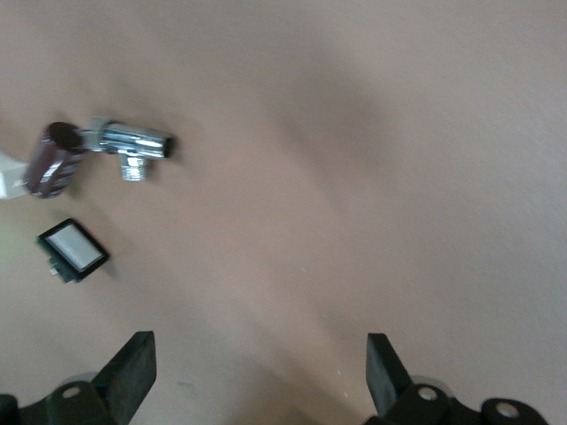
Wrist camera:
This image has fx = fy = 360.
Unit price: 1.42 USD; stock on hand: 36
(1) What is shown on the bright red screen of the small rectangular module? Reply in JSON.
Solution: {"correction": "The module's screen is not bright red; it is a pale grey panel with a black border.", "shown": "nothing readable"}
(2) Estimate how far from the lens the chrome valve near (x=122, y=144) is. Round it.
Solution: 24 cm.
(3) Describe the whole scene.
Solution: A plain pinkish-beige surface fills most of the view, with soft shadows across it. On the left are a shiny metal fitting, a dark reddish-brown rounded object next to it, part of something white at the edge, and a small module with a pale panel. Two black gripper fingers reach in from the bottom corners.
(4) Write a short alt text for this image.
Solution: A shiny metal fitting and a small dark-framed module lie on a plain pale surface, with black gripper fingers at the bottom edge.
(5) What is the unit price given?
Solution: 1.42 USD
